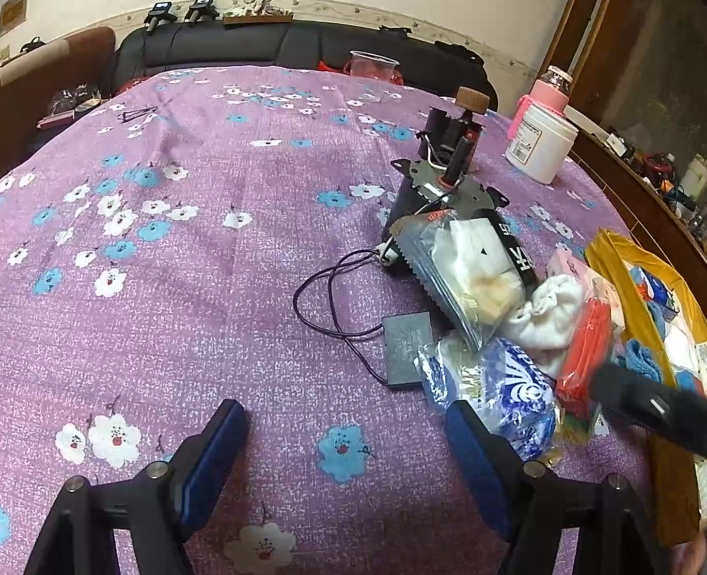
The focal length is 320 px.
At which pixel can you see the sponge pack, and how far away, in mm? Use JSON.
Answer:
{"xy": [586, 352], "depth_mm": 135}

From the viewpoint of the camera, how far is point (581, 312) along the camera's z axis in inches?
6.18

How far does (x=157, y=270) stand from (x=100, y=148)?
0.719 ft

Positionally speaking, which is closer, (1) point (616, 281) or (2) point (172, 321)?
(2) point (172, 321)

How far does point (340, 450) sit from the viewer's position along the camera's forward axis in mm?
115

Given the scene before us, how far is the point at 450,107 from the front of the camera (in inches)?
21.22

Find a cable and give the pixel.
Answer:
(445, 187)

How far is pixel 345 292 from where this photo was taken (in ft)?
0.560

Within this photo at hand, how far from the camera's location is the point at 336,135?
0.311 metres

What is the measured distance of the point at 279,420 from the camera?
118 mm

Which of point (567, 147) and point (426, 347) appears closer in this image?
point (426, 347)

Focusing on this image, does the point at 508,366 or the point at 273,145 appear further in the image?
the point at 273,145

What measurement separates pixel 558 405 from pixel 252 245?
7.38 inches

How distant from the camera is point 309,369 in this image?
5.38 inches

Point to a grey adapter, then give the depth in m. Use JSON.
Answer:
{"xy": [406, 342], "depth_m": 0.140}

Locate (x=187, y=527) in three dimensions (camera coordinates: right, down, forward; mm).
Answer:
(-40, 56, 51)

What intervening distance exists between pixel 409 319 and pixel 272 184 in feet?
0.496

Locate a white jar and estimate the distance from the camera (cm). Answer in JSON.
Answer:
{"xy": [540, 144], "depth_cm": 36.1}

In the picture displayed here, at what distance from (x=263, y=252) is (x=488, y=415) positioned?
0.145 m

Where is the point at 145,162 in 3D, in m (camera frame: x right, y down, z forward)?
(-0.174, -0.112, 0.214)

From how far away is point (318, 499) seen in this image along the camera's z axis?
0.100 metres
